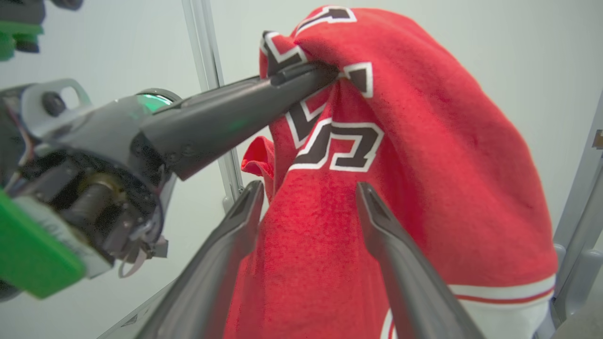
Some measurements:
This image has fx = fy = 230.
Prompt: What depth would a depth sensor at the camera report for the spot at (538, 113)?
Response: 44.0cm

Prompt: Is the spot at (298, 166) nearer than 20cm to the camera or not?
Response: yep

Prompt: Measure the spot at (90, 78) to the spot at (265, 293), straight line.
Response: 59.2cm

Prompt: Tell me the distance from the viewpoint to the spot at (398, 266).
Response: 7.0cm

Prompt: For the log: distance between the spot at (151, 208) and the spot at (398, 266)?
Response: 9.6cm

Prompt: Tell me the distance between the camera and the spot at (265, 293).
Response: 10.4cm

